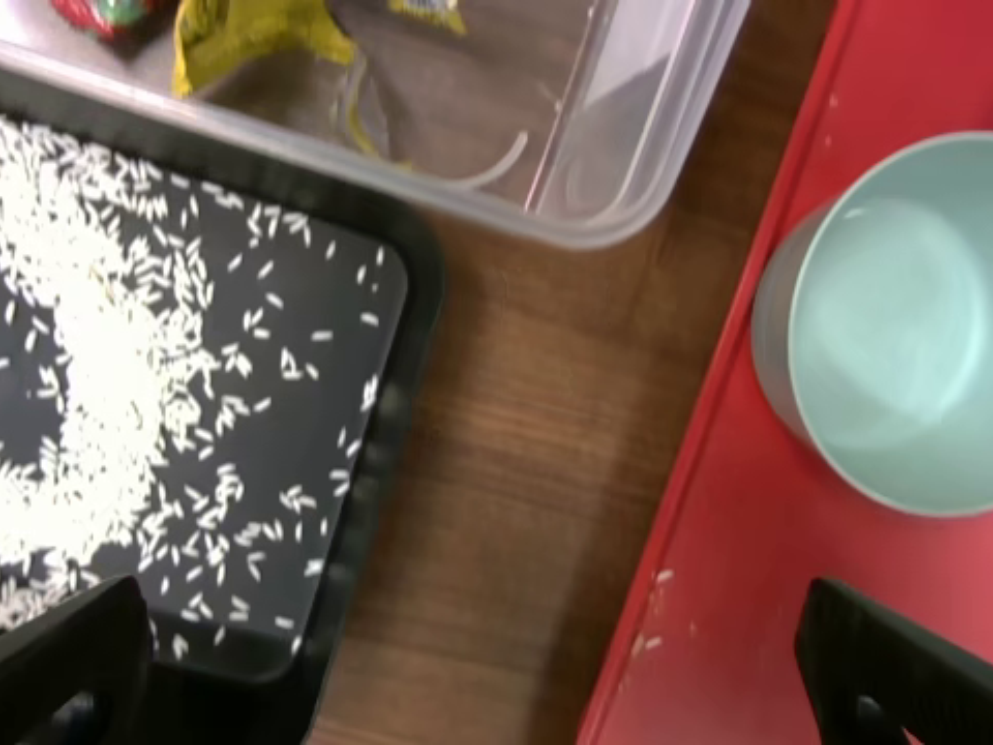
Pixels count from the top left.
Before approaching the yellow wrapper near <232, 32>, the arm must first move 66mm left and 76mm up.
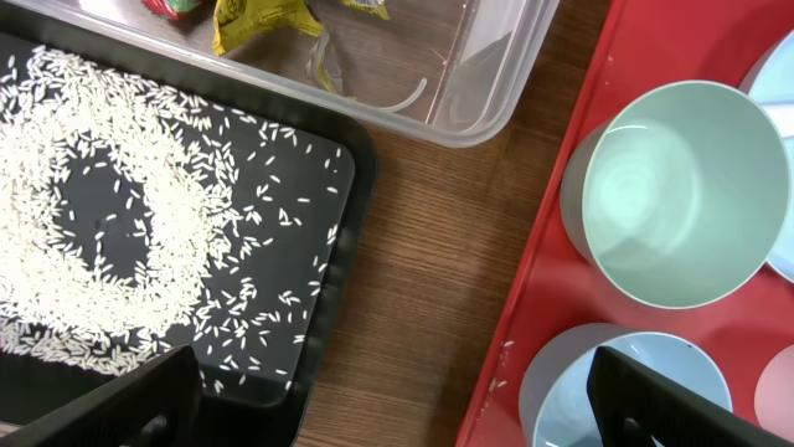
Before approaching the red tray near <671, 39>, the arm must first move 169mm right and 67mm up.
